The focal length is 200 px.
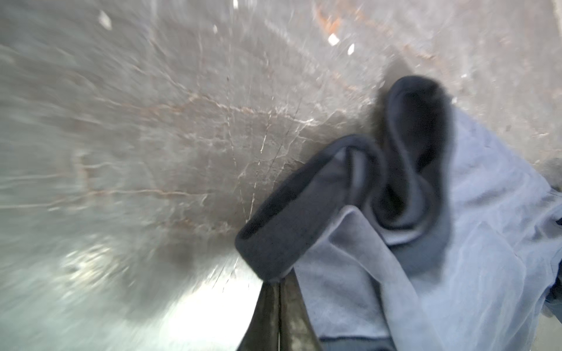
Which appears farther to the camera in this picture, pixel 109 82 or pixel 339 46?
pixel 339 46

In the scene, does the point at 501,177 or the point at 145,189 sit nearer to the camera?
the point at 145,189

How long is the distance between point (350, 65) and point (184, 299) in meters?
0.156

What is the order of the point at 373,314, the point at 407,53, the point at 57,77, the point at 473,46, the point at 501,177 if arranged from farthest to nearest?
1. the point at 501,177
2. the point at 473,46
3. the point at 407,53
4. the point at 373,314
5. the point at 57,77

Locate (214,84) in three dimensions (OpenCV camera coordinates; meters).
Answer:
(-0.032, -0.038, 0.095)

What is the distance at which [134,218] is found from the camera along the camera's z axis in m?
0.086

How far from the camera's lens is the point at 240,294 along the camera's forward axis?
0.359 feet

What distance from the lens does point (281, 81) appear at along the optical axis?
108 millimetres

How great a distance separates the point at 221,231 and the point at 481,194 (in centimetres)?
24.0

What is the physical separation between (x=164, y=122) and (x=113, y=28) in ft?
0.123

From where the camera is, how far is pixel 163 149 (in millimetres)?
89

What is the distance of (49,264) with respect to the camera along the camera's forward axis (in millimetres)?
76

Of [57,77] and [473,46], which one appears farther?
[473,46]

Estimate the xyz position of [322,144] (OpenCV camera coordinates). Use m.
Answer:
(0.026, -0.014, 0.122)

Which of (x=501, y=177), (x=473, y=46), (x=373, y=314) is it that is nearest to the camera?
(x=373, y=314)

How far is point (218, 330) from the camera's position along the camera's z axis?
0.106 metres

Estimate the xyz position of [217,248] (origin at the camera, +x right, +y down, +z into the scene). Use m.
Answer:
(-0.033, 0.038, 0.102)

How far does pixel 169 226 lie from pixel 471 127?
253mm

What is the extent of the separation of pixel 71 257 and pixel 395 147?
169 mm

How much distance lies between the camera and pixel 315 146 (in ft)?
0.394

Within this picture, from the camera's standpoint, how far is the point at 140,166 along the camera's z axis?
0.281 feet

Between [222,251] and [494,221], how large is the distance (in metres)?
0.266

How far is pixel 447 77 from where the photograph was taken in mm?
168
